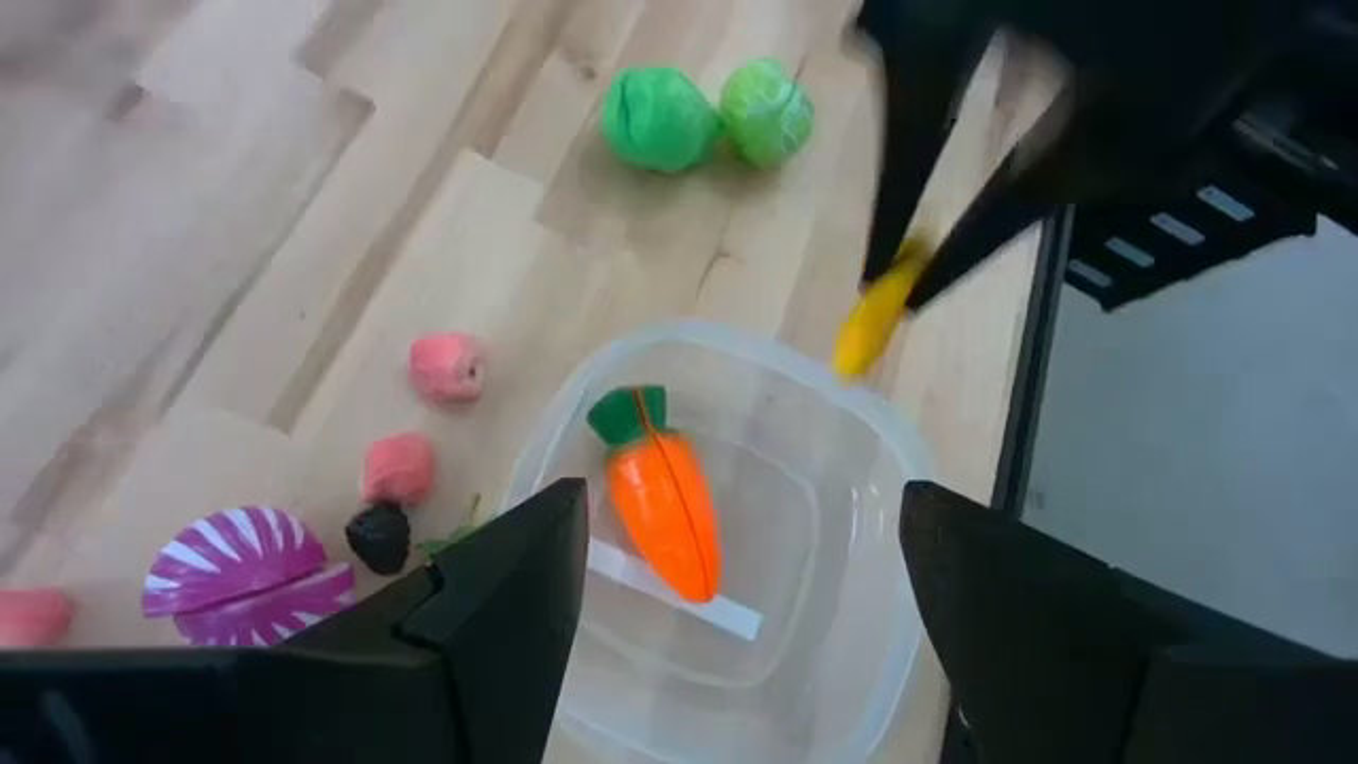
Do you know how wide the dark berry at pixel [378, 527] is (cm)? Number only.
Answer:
2.5
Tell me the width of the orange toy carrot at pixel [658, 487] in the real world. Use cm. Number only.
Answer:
3.6
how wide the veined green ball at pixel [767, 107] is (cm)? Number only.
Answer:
4.3
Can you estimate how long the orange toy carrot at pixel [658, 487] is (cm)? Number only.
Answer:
8.9
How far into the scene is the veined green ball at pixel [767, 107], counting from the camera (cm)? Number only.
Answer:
34.0
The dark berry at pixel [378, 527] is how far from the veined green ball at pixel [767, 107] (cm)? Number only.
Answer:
26.1
